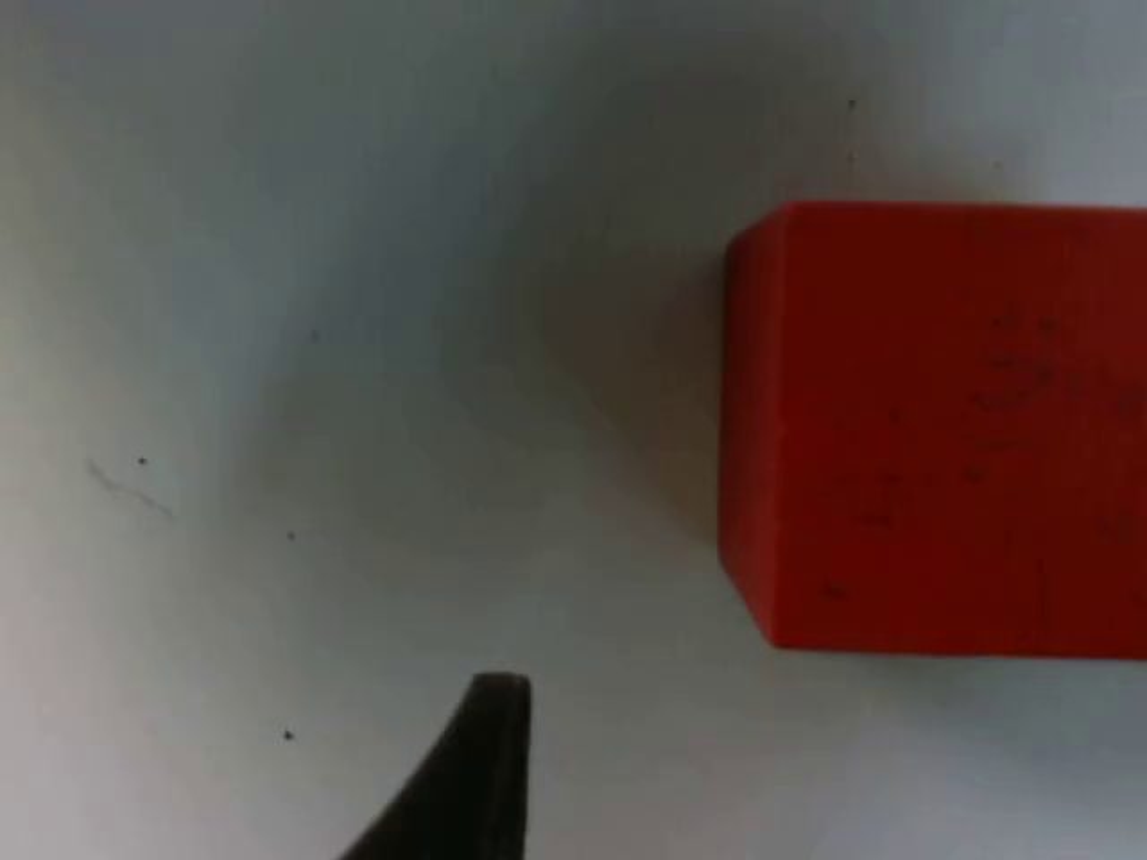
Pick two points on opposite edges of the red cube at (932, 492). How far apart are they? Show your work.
Real size: about 4.7 cm
Edges: (932, 205), (932, 654)
Apparent size = 654 - 205 = 449 px
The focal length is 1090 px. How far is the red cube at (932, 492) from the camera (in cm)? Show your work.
Distance = focal length * real size / apparent size = 1090 * 4.7 / 449 = 11.4 cm
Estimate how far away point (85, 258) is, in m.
0.164
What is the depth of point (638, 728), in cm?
16.9
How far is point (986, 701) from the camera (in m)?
0.168
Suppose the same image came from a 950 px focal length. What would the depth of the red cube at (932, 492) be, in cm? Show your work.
Distance = focal length * real size / apparent size = 950 * 4.7 / 449 = 9.9 cm
